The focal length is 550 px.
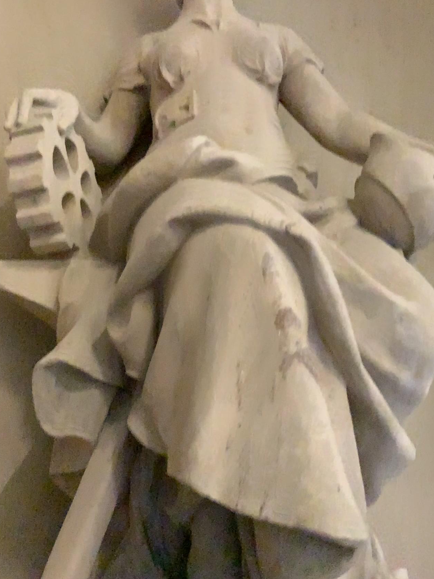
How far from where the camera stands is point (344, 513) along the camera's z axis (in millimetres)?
892

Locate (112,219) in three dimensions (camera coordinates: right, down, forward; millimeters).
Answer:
(-313, -210, 1650)

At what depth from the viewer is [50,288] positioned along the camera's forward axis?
1.75 meters

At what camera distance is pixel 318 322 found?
1.22 m

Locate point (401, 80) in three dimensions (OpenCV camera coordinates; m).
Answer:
(1.03, -1.17, 3.06)

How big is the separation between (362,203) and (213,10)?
1261 mm

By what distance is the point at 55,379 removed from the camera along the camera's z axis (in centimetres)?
148

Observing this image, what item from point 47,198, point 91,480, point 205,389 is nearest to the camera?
point 205,389

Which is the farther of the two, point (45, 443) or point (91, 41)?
point (91, 41)

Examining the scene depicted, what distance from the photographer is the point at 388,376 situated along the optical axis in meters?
1.44

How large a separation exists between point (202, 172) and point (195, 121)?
0.61 meters

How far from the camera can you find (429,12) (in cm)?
314

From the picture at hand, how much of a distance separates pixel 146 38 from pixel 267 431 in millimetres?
2001

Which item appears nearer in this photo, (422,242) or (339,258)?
(339,258)

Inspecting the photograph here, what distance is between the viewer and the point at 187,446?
1039 mm

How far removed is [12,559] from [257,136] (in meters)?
1.73

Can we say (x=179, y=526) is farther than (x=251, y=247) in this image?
Yes

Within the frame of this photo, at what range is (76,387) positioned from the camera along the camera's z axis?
1.51 m

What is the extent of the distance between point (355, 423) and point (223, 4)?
194cm

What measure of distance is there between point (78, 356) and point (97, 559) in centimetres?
54

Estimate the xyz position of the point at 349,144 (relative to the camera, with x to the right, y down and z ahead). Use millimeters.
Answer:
(518, -565, 2137)

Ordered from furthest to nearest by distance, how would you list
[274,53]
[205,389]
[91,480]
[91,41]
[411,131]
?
[411,131] > [91,41] > [274,53] > [91,480] > [205,389]

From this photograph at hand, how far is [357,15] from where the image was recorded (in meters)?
3.25
